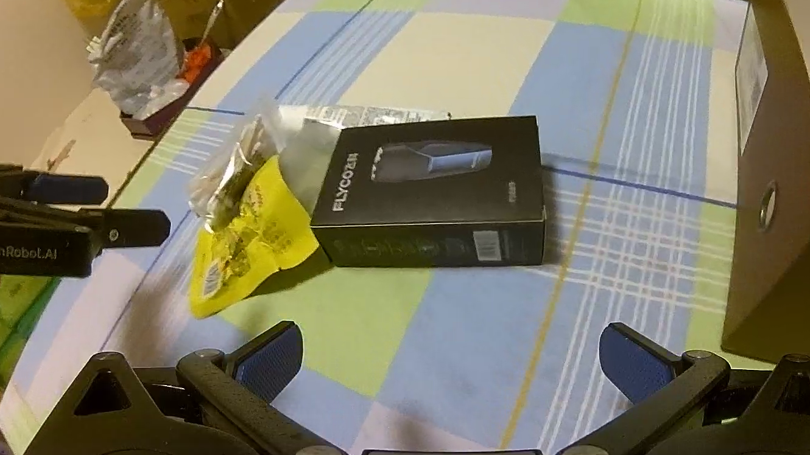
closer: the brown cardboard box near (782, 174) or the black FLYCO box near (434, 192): brown cardboard box
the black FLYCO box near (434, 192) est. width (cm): 8.8
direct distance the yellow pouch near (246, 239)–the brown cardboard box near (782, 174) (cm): 29.5
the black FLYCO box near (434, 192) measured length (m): 0.125
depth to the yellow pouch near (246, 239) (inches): 10.5
